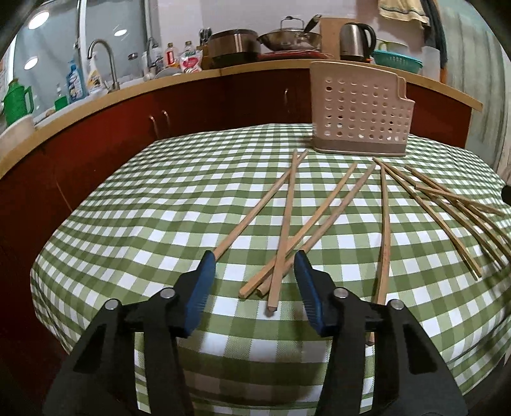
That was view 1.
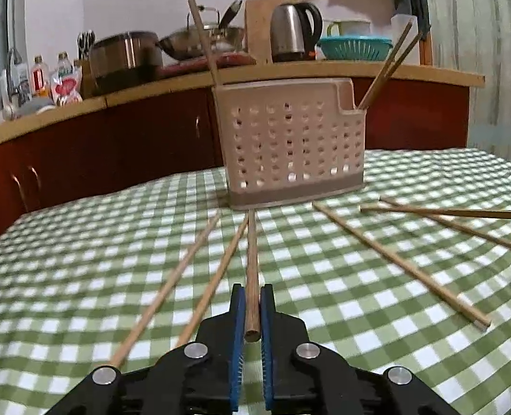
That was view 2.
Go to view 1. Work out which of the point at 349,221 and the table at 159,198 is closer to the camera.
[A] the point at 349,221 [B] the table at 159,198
A
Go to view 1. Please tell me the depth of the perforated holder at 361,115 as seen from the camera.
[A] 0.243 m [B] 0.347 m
A
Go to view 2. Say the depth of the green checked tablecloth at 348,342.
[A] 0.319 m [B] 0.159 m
B
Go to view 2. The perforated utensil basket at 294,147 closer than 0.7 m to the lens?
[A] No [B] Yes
B
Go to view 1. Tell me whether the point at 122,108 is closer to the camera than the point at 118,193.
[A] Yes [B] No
B
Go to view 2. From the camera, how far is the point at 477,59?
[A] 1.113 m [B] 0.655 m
A
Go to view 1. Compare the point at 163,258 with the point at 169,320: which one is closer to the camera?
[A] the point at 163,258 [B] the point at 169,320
B
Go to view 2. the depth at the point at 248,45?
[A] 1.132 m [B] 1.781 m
A
